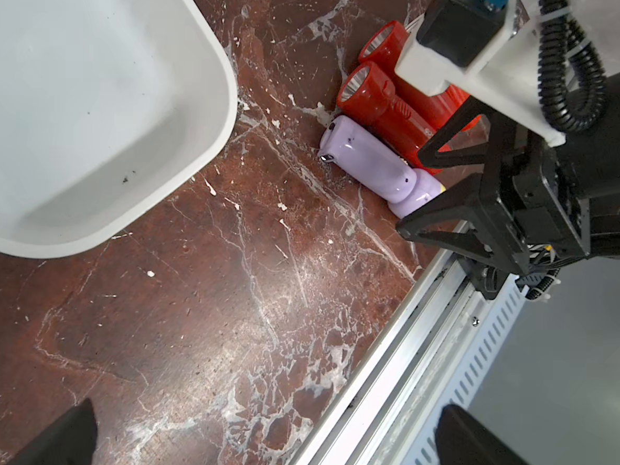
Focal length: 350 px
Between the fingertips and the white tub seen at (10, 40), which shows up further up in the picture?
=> the white tub seen at (10, 40)
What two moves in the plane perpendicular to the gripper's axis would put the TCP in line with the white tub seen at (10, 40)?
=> 16.2 cm to the left, then 8.4 cm up
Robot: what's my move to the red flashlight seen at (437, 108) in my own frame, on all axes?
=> 16.8 cm to the right, then 2.6 cm up, then 29.4 cm forward
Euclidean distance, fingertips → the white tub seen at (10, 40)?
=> 26.2 cm
